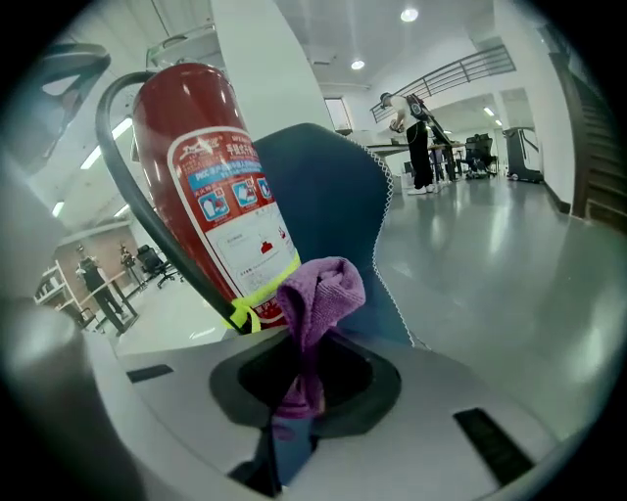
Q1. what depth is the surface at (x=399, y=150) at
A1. 1.663 metres

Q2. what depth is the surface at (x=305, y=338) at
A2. 0.085 metres

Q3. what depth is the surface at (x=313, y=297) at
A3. 0.086 metres

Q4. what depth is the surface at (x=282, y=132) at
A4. 0.277 metres

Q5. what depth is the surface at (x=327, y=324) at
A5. 0.087 metres

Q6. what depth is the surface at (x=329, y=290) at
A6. 0.087 metres

